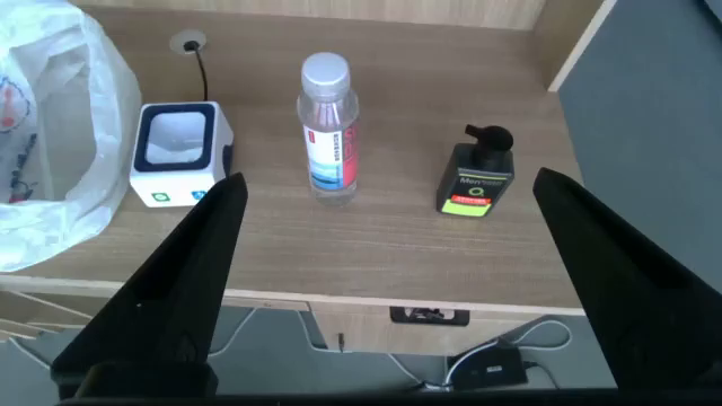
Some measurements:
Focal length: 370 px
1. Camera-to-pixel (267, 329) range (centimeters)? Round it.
106
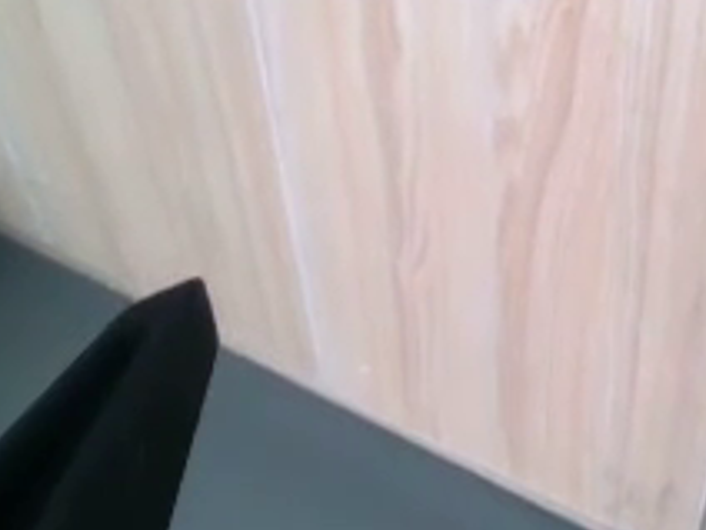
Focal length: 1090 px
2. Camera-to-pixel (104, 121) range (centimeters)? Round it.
112
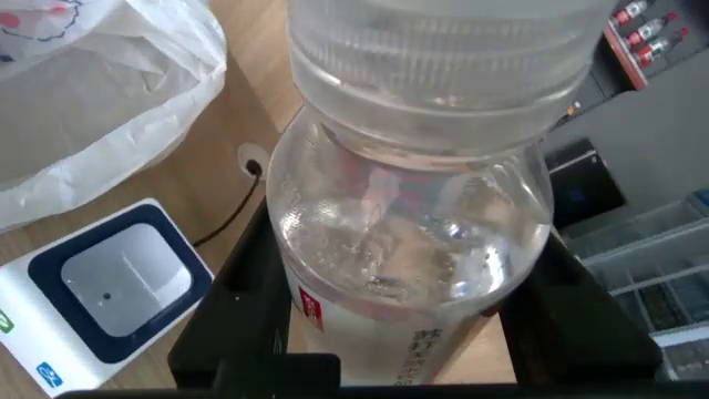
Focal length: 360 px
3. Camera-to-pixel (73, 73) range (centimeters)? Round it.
33
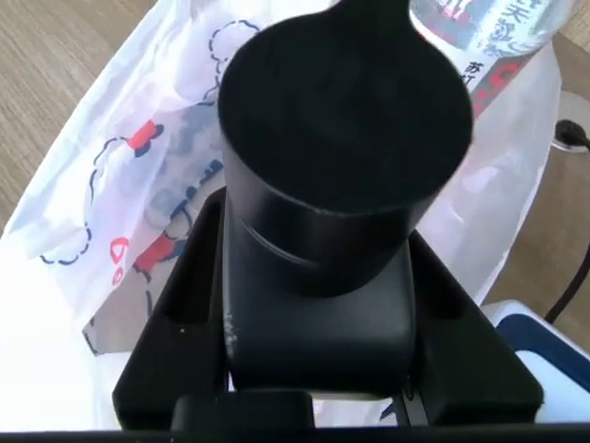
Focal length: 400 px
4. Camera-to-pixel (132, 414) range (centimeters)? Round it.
6
